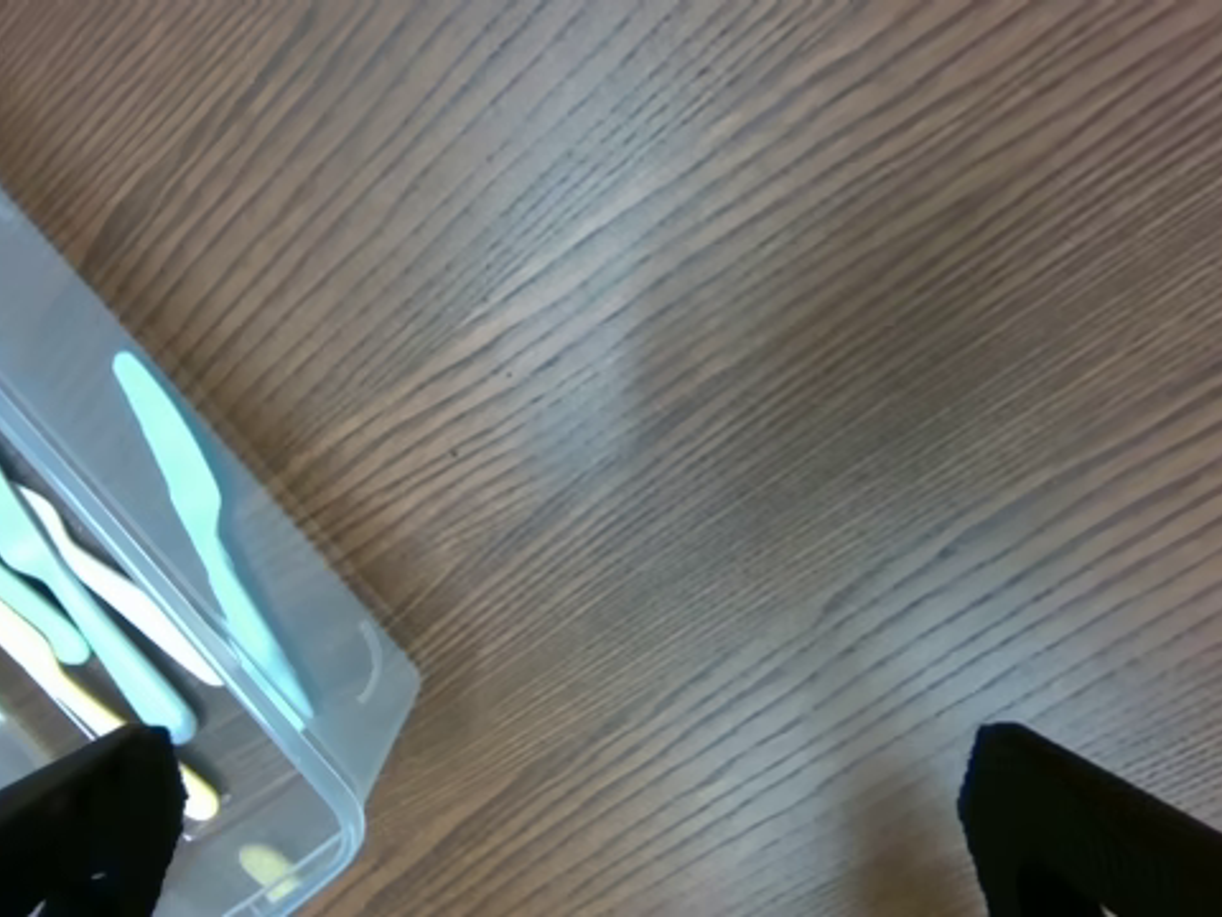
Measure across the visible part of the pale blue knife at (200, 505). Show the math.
Physical span ≈ 15.5 cm
Edges: (134, 356), (286, 698)
Span in pixels = √((286 − 134)² + (698 − 356)²) = 374 px
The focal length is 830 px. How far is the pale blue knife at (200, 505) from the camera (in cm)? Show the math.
Distance from the camera = focal length × physical span / span in pixels = 830 × 15.5 / 374 = 34.4 cm
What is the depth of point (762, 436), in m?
0.30
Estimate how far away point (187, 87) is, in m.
0.31
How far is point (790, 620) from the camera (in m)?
0.32
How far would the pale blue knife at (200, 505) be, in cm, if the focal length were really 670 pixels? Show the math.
Distance from the camera = focal length × physical span / span in pixels = 670 × 15.5 / 374 = 27.8 cm
